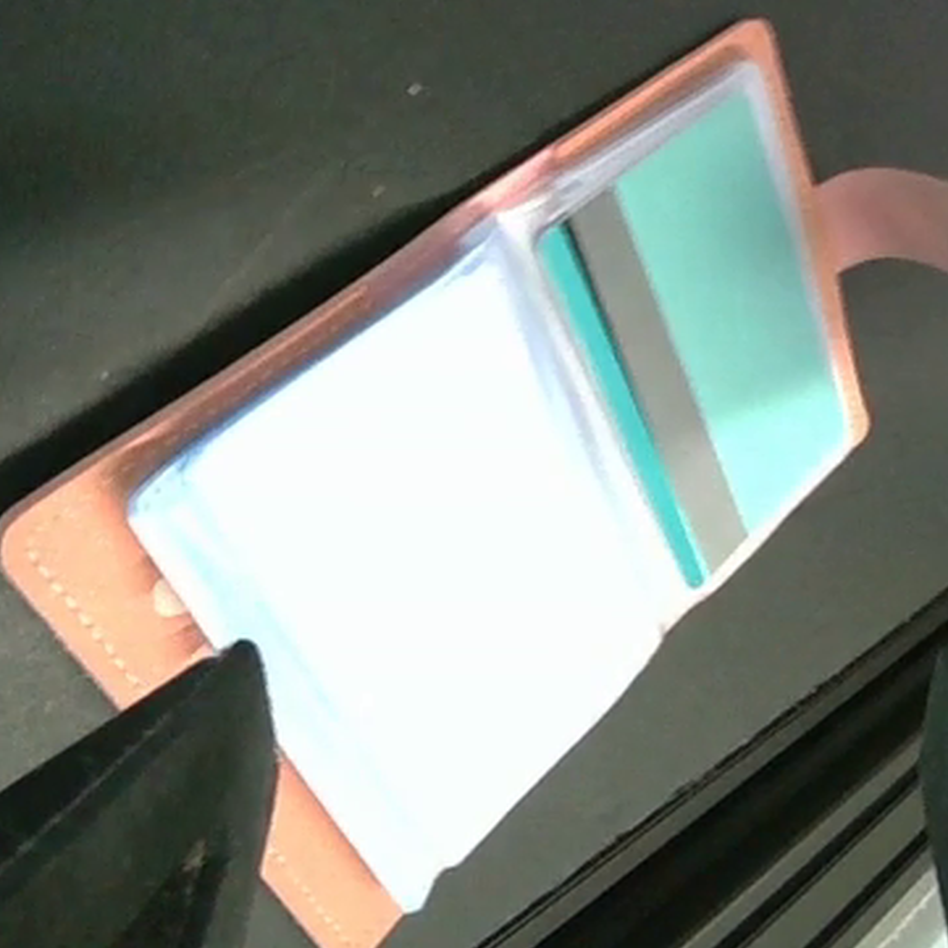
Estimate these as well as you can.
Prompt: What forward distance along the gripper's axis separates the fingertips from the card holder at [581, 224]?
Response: 3.7 in

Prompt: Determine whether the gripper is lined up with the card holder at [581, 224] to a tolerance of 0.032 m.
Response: Yes

